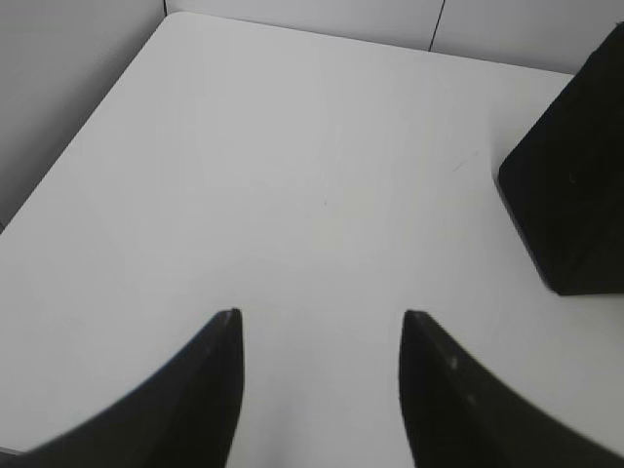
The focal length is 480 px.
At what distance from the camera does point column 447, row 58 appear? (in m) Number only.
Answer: 0.69
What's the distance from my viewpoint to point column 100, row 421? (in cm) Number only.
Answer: 7
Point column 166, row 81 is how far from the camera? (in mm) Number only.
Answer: 592
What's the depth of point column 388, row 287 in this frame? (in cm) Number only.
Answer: 43
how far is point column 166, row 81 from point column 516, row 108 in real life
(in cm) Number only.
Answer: 44
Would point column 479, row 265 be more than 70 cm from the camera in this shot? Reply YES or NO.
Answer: NO.
